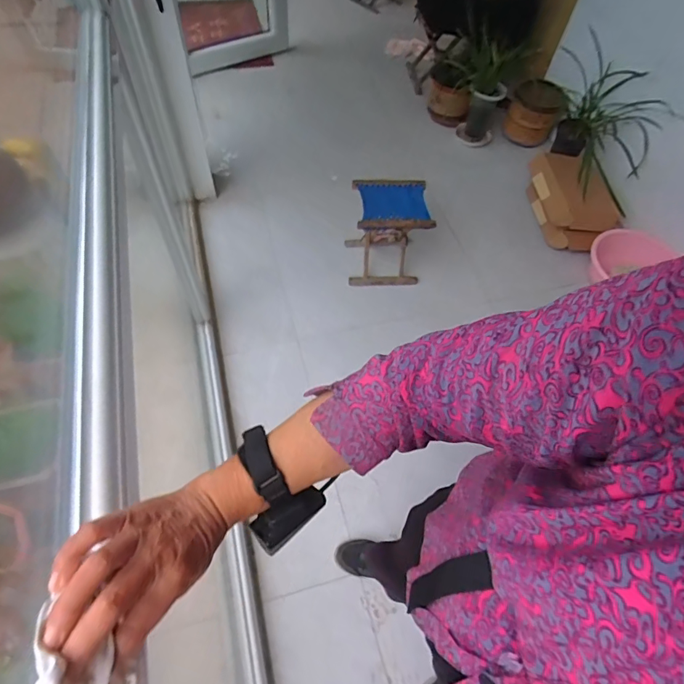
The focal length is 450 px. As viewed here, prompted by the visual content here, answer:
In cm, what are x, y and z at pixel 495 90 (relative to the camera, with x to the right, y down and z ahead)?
(83.3, -136.1, 245.1)

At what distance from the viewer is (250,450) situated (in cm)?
39.5

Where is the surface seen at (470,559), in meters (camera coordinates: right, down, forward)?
(0.123, 0.209, 0.435)

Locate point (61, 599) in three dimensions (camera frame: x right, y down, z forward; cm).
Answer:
(-17.3, 15.9, 27.9)

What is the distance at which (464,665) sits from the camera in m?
0.393

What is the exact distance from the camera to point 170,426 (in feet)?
5.995

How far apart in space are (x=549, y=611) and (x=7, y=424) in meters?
1.519

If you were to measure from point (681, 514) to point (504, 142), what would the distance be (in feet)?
8.668

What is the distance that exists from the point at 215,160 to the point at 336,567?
180.8 cm

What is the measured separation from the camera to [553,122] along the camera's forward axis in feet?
7.380

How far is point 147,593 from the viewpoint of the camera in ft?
1.021

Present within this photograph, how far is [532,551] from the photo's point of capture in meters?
0.313

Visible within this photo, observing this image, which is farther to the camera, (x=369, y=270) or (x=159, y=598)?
(x=369, y=270)

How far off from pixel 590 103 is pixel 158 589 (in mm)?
2606

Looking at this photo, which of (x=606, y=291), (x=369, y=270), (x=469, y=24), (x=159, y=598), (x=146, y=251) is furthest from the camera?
(x=469, y=24)

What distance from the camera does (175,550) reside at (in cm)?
33.1

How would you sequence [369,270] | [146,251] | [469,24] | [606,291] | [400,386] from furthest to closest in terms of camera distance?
[469,24], [369,270], [146,251], [400,386], [606,291]

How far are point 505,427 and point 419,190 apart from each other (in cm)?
149.5

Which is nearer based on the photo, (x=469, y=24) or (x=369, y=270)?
(x=369, y=270)

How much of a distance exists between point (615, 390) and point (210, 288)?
171.0cm

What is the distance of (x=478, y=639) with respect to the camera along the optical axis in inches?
15.41

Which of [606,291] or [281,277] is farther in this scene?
[281,277]

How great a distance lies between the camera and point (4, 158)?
61.04 inches
